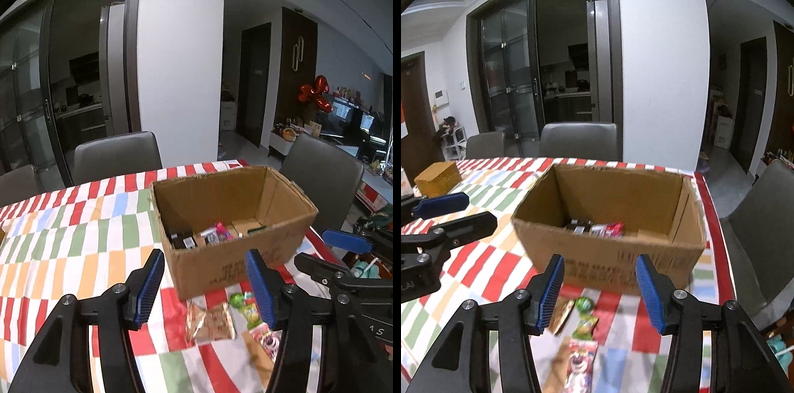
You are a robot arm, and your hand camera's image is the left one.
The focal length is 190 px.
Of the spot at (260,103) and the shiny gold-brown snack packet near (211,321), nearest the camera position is the shiny gold-brown snack packet near (211,321).
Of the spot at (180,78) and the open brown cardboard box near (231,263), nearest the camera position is the open brown cardboard box near (231,263).
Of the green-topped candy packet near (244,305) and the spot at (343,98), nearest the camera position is the green-topped candy packet near (244,305).
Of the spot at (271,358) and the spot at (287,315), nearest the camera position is the spot at (287,315).
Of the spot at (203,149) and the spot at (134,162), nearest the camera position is the spot at (134,162).
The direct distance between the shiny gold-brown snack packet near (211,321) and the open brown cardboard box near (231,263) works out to 95 mm.
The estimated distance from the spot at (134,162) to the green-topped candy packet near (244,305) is 650 mm.
